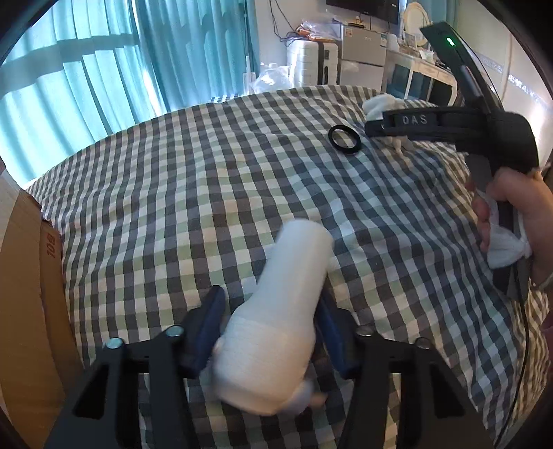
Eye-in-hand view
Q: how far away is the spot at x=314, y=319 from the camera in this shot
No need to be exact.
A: The depth is 4 inches.
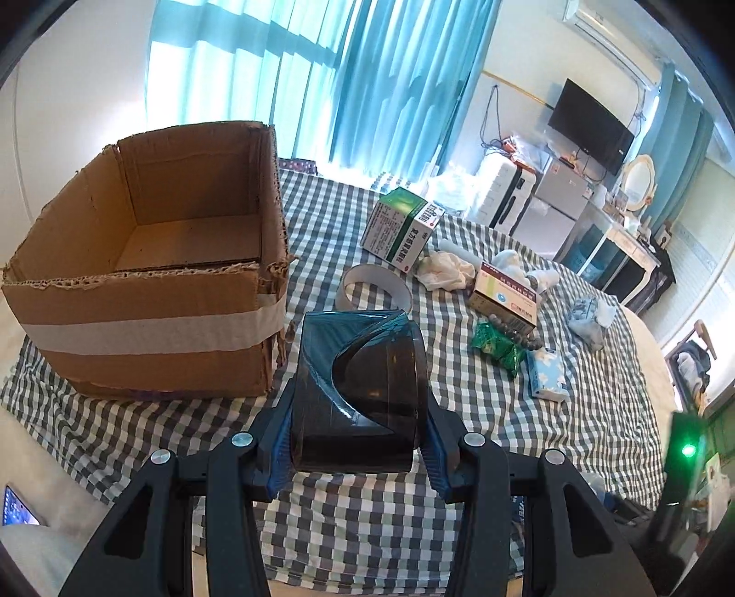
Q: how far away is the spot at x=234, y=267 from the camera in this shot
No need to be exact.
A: The depth is 4 inches.
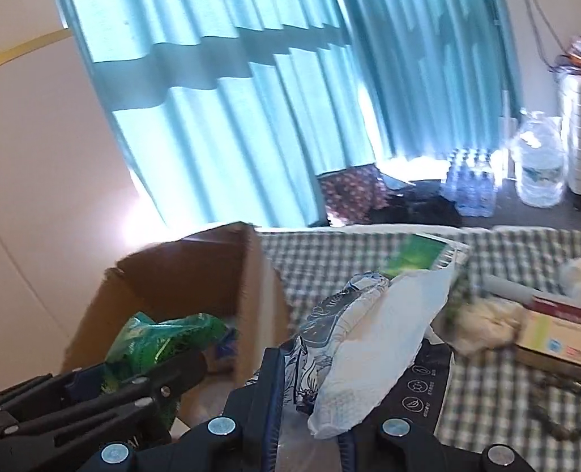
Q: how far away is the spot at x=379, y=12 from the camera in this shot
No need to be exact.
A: The depth is 63 inches.
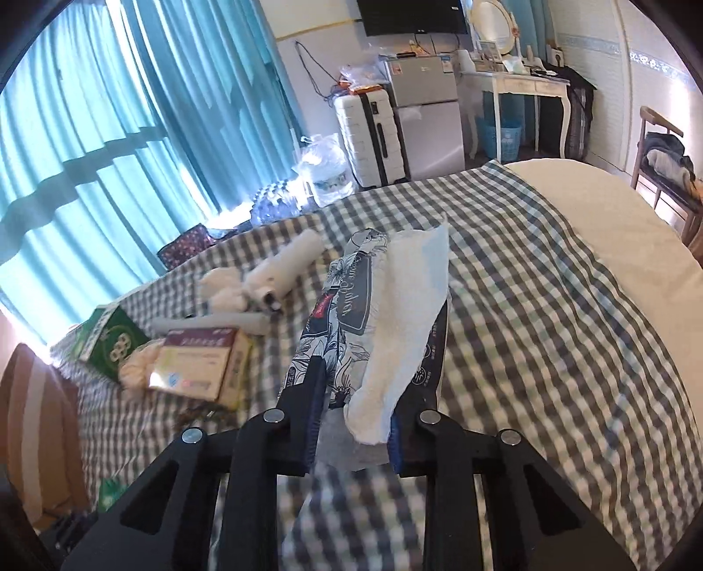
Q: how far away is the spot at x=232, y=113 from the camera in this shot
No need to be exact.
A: The depth is 54 inches.
